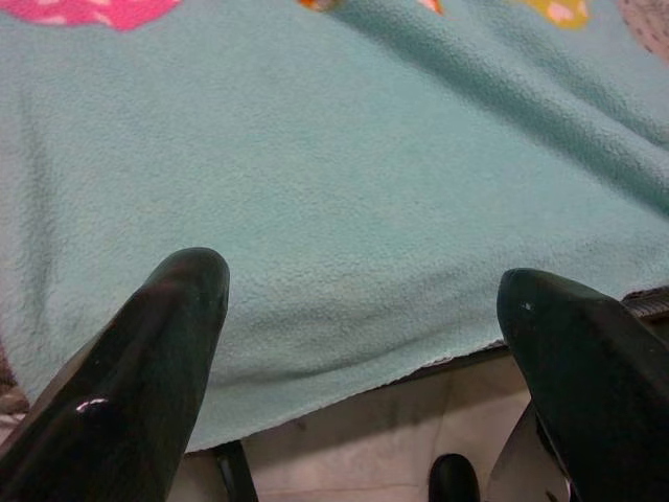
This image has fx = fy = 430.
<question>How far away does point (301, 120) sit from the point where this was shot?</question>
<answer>20.7 centimeters</answer>
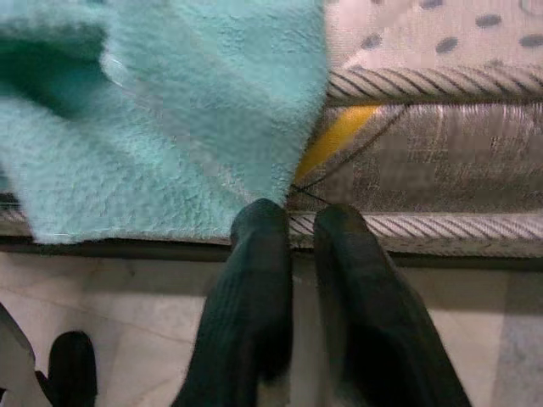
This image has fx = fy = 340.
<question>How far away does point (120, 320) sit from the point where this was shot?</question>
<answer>53.1 centimeters</answer>
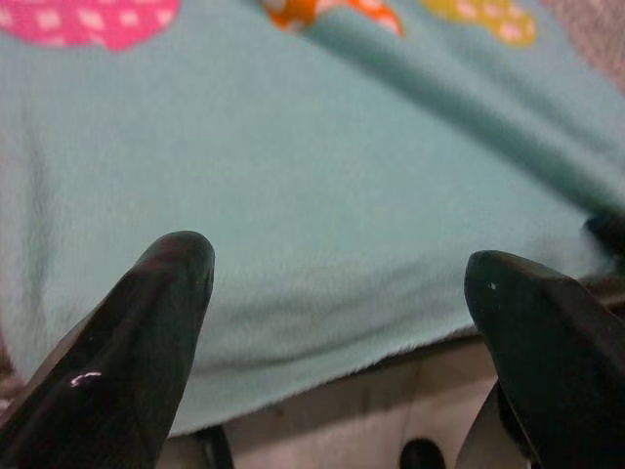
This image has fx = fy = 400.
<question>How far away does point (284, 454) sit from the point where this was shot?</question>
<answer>53.2 centimeters</answer>
